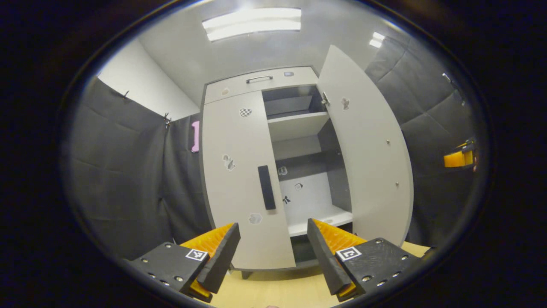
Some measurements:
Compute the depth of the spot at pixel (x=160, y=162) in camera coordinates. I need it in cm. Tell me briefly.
That's 89.3 cm.
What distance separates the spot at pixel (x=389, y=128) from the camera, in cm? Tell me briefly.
About 18.9 cm from the camera.
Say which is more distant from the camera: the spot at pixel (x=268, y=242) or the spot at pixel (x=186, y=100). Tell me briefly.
The more distant is the spot at pixel (x=186, y=100).
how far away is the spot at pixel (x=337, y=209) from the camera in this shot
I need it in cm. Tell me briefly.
It's 55.1 cm away.
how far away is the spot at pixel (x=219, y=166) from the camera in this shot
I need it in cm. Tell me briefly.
43.9 cm or so.
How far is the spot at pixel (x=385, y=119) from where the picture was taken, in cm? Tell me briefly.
Close to 19.3 cm.
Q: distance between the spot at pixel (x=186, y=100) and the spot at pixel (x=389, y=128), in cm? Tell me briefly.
My estimate is 270.0 cm.
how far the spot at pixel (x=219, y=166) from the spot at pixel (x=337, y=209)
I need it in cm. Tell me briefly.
My estimate is 55.7 cm.
